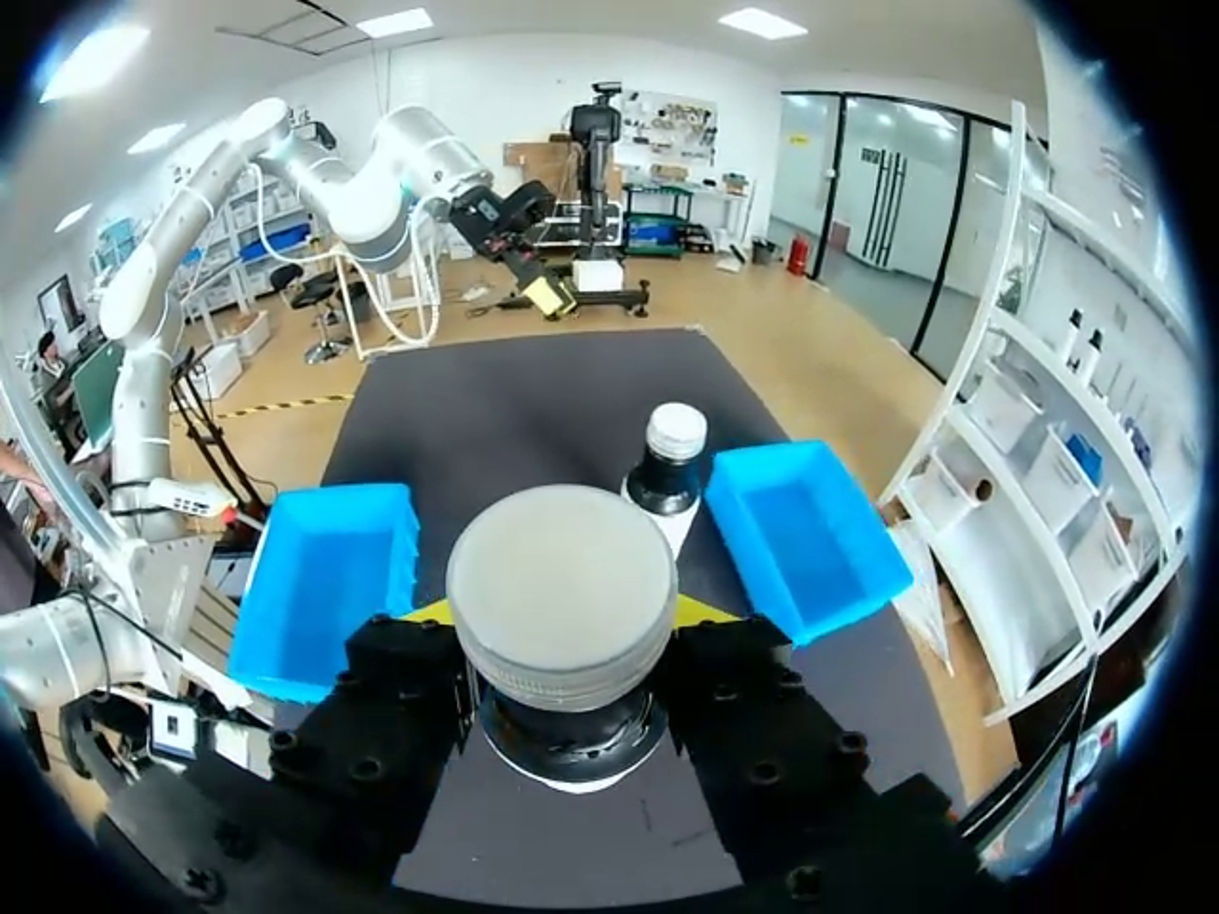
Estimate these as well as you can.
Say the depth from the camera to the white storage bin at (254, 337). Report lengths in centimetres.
Approx. 218.1 cm.

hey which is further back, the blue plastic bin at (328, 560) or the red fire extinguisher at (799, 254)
The red fire extinguisher.

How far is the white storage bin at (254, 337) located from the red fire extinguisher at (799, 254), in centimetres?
Approx. 511.4 cm.

